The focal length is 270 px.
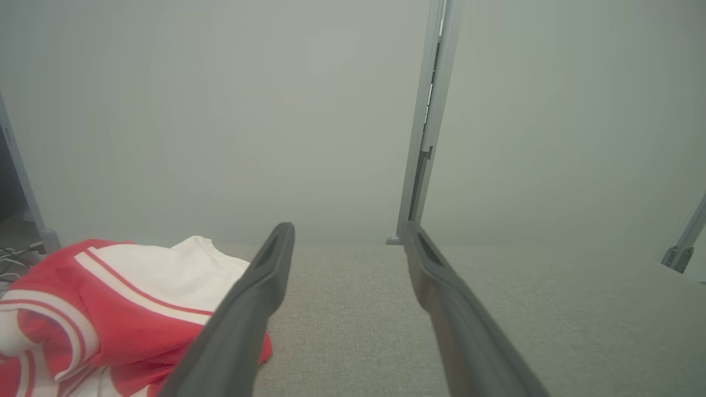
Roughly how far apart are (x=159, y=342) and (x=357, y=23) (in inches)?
24.50

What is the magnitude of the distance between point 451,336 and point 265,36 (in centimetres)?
63.9

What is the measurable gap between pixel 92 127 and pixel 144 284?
56.4 centimetres

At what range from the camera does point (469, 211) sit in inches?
29.30

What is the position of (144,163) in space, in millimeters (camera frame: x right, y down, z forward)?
(-468, -107, 590)

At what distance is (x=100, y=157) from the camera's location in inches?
22.47

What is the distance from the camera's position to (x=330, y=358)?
0.789 feet

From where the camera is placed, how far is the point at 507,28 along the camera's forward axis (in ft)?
1.937

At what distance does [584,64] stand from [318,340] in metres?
0.853

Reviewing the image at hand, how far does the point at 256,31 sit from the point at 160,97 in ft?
0.790

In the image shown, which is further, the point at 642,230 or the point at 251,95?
the point at 642,230

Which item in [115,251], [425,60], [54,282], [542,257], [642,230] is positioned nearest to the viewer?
[54,282]

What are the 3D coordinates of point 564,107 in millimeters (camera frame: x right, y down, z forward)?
(535, -263, 664)

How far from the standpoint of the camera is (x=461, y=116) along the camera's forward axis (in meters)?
0.657

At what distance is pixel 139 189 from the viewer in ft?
2.007

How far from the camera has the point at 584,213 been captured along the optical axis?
2.533 ft

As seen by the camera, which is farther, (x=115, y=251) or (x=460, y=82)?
(x=460, y=82)

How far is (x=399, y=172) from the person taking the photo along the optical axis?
0.680 m

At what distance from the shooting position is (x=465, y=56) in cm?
60.7

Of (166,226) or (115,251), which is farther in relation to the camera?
(166,226)

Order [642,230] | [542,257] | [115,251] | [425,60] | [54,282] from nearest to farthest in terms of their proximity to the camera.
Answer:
[54,282] < [115,251] < [542,257] < [425,60] < [642,230]

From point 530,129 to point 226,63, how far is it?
732mm

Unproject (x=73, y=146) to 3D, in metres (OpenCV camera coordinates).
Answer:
(-0.608, -0.139, 0.554)
